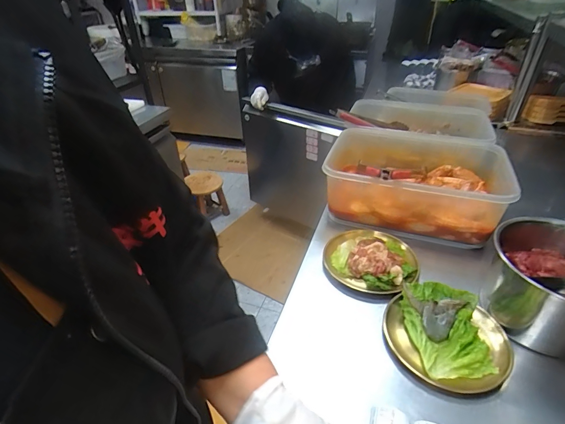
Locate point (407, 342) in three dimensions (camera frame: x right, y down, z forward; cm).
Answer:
(18.4, 19.2, 50.1)

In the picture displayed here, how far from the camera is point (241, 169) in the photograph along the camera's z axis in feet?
8.55

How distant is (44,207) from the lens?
14.0cm

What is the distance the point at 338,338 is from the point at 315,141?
1.04 m

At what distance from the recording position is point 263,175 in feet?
6.11

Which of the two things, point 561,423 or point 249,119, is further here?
point 249,119

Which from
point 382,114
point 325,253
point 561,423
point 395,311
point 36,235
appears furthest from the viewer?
point 382,114

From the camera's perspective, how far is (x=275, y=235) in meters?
1.83

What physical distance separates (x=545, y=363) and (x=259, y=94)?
4.634ft

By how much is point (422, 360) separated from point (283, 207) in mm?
1439

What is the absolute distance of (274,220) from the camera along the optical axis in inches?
80.07

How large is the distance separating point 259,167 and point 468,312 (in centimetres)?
146.0

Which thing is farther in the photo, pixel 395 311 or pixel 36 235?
pixel 395 311

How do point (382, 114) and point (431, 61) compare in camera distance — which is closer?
point (382, 114)

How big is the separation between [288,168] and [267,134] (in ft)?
0.65

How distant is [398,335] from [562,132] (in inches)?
36.35

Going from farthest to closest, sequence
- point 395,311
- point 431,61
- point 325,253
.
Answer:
point 431,61, point 325,253, point 395,311

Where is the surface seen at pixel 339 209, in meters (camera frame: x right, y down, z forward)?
(0.120, -0.006, 0.713)

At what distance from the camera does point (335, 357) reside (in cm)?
59.6

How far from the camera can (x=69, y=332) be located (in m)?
0.16

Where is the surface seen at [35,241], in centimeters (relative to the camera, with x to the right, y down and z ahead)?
(-10.0, 1.2, 13.8)

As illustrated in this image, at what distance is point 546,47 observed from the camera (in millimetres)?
981

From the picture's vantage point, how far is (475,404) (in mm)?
416
